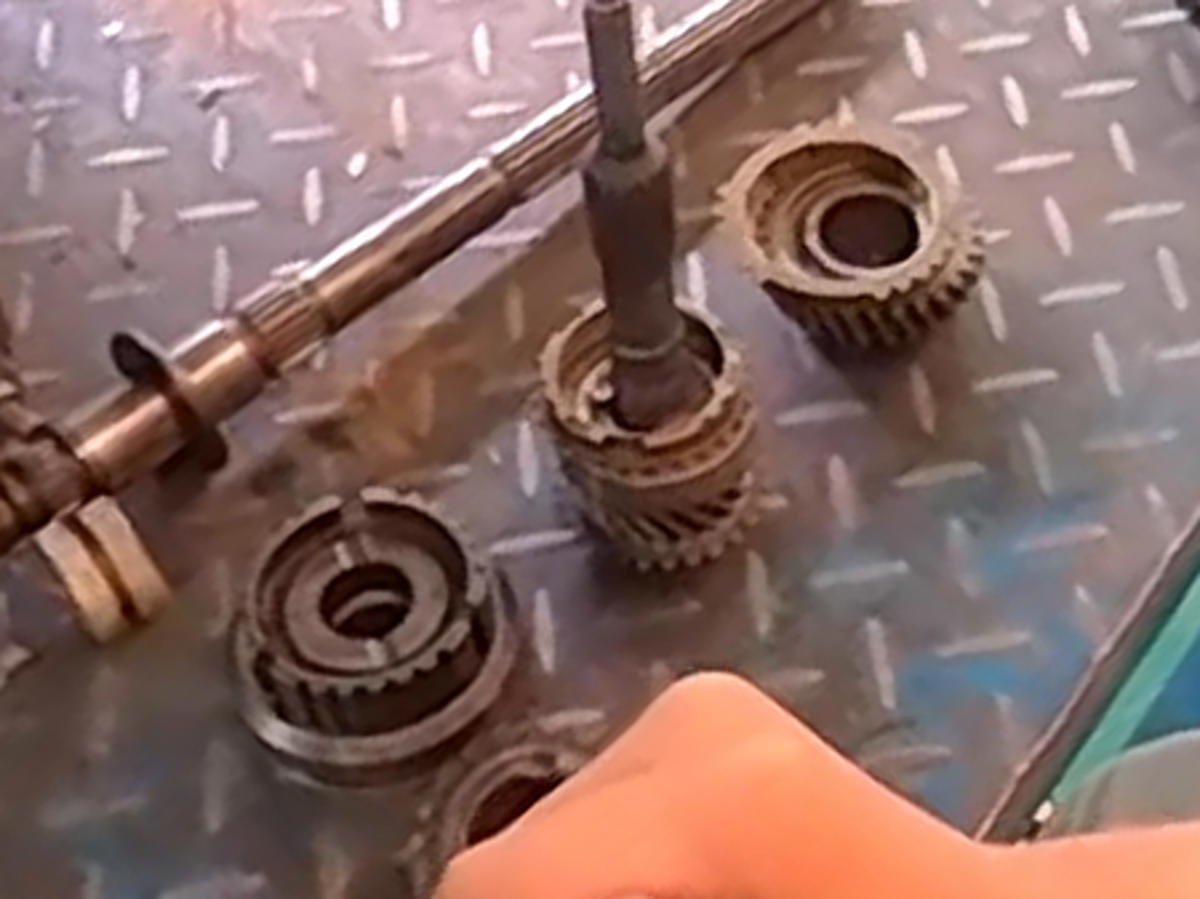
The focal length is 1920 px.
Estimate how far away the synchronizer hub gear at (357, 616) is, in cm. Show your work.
Edge pixels: (374, 487), (374, 782)
Physical span ≈ 7.3 cm
Span in pixels = 782 − 487 = 295 px
Distance from the camera = focal length × physical span / span in pixels = 1920 × 7.3 / 295 = 47.5 cm
